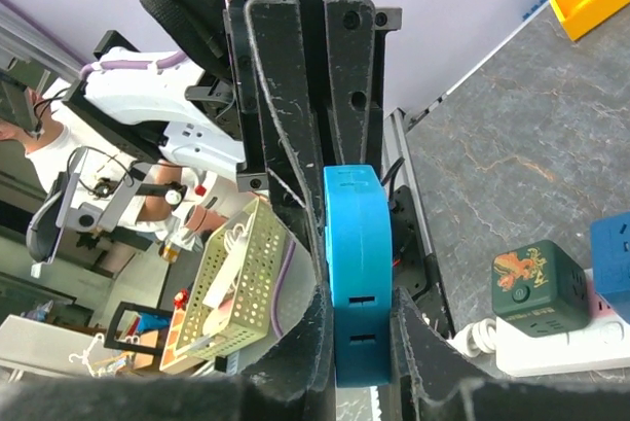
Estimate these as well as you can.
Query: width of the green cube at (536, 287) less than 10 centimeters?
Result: yes
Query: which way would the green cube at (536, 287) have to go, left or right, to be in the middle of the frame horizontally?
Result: left
